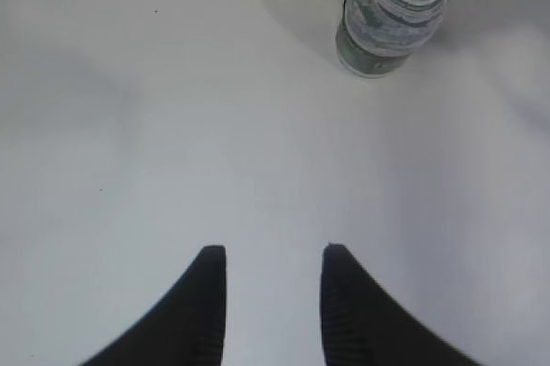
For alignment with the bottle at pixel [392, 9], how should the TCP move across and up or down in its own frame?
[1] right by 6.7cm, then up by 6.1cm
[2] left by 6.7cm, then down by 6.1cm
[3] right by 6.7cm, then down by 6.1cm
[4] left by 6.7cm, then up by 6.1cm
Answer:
[1]
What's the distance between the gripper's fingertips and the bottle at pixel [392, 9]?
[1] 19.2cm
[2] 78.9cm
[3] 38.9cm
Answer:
[1]
